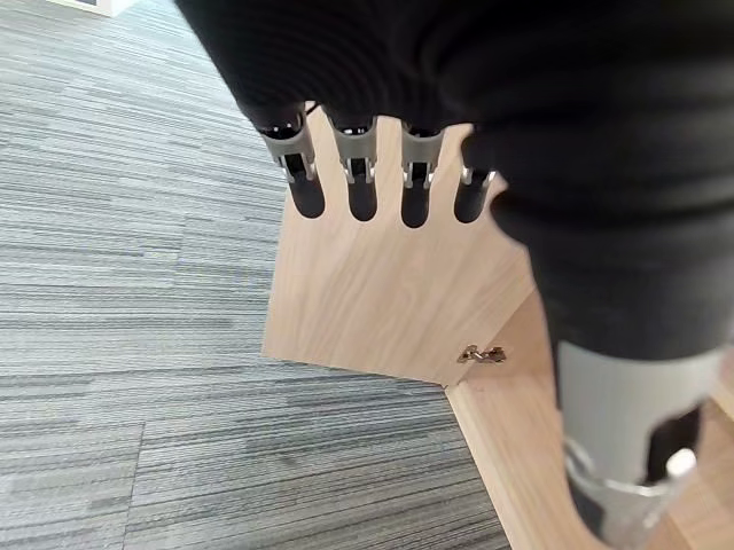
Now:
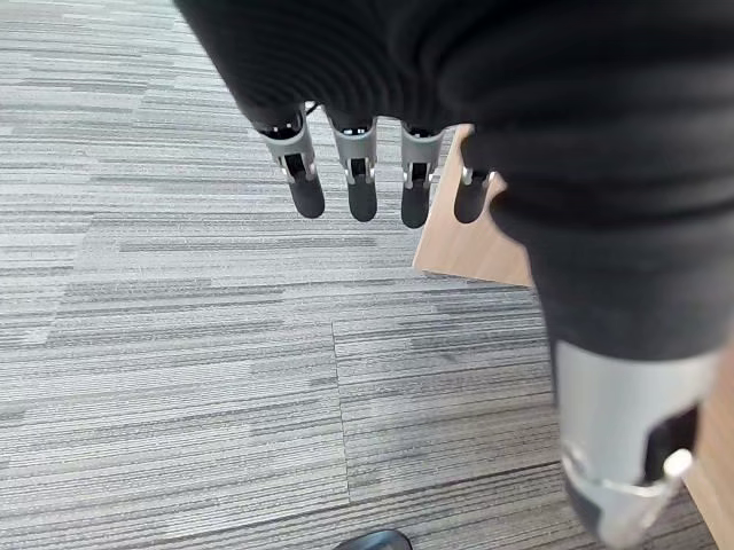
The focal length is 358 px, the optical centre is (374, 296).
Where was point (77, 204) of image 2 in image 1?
out of view
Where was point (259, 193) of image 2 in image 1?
[102, 264]
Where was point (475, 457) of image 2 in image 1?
out of view
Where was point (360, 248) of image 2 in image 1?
[211, 329]
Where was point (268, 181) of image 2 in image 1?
[118, 252]
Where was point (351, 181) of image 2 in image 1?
on the gripper
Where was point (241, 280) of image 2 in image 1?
[38, 366]
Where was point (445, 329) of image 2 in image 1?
[292, 425]
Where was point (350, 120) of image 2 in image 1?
on the gripper
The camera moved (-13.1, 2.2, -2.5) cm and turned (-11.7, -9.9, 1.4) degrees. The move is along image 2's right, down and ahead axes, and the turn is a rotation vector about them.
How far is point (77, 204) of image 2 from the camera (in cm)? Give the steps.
Match in image 1: out of view, so can't triangulate
Depth by eye ≈ 58.3 cm
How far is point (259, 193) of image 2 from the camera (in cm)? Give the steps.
Match in image 1: (102, 264)
Lens distortion: small
Corrected for the turn = (102, 264) rotated by (11.7, 9.9, -1.4) degrees = (180, 201)
Parallax in x = 180 - 259 = -79 px
Pixels from centre = 180 - 374 = -194 px
Depth = (focal length · move right - pixels from centre · move ahead) / parallax = (358 · (-13.1) - (-194) · (-2.5)) / (-79) = (-4689.8 - 485) / (-79) = -5174.8 / (-79) = 65.5 cm
